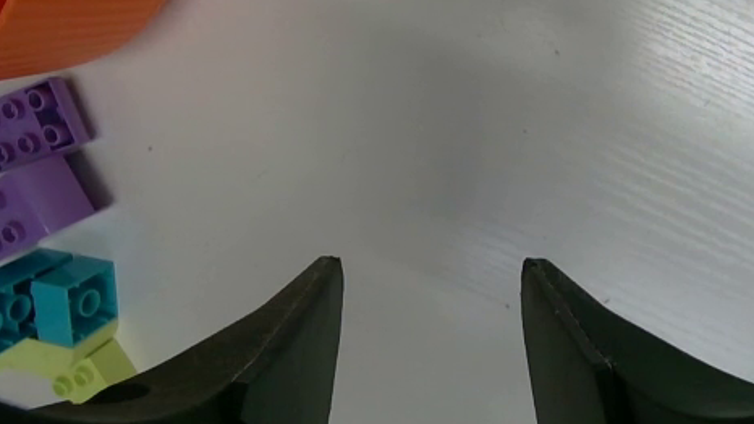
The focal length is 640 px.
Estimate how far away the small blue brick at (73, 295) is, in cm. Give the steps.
Actual size ≈ 3.9 cm
Edge pixels: (71, 261), (77, 342)
Size in the image = √((77 − 71)² + (342 − 261)²) = 81 px
Distance = focal length × actual size ÷ size in the image = 640 × 3.9 ÷ 81 = 30.8 cm
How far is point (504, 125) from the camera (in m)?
0.25
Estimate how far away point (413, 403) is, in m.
0.29
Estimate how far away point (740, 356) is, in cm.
25.3
